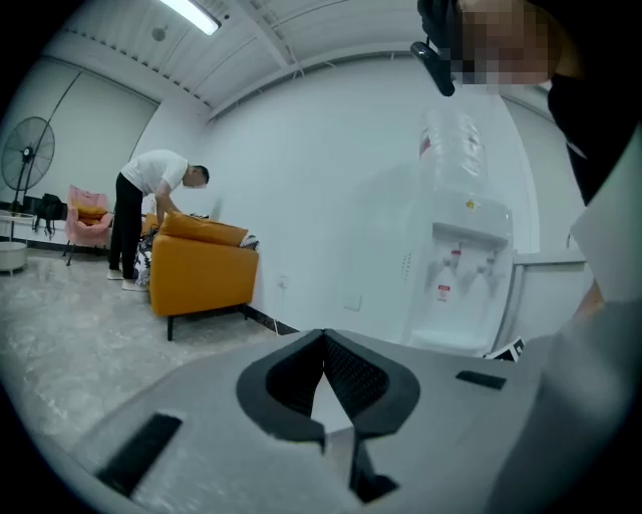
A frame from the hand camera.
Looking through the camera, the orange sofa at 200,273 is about 70.3 cm away.
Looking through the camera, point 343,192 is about 87.0 cm away.
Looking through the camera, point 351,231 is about 83.3 cm away.
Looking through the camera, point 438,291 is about 34.7 cm away.
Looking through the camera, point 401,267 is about 71.5 cm away.
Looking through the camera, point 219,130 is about 178.0 cm away.
